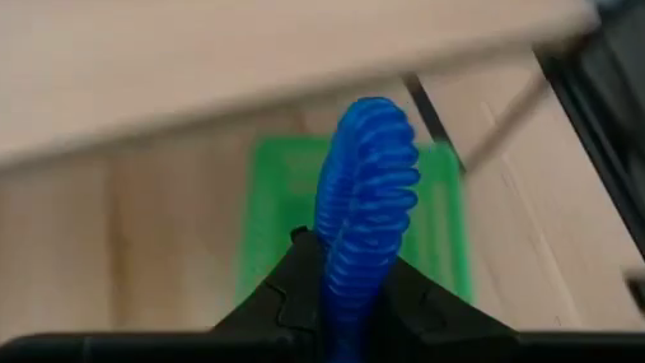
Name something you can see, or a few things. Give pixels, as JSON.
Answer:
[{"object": "blue coiled band", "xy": [367, 218]}]

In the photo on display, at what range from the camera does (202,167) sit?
0.913 ft

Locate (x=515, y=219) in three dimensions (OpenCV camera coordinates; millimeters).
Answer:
(128, 25, 279)

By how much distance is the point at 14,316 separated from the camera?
0.230m

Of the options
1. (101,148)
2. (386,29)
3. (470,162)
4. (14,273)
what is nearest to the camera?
(101,148)

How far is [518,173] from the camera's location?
11.56 inches

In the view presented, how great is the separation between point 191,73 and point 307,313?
0.094m

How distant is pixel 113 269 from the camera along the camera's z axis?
0.246m

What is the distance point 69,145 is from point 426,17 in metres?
0.125

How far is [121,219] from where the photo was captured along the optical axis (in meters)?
0.259

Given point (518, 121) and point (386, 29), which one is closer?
point (386, 29)

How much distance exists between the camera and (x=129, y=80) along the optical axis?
0.126 metres

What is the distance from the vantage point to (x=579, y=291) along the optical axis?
0.860 feet

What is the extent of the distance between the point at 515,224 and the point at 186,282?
215mm

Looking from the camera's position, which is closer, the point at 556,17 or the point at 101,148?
the point at 101,148

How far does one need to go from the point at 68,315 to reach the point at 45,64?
0.169 m

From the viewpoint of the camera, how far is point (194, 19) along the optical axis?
0.139 meters

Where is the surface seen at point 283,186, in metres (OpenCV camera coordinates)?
(-0.025, 0.003, 0.259)
